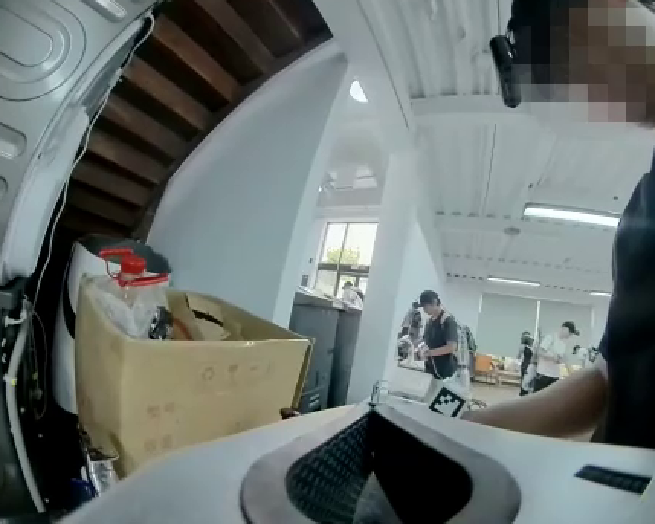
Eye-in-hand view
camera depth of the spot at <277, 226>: 3.3 feet
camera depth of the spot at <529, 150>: 5.0 feet
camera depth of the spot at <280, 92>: 4.7 feet
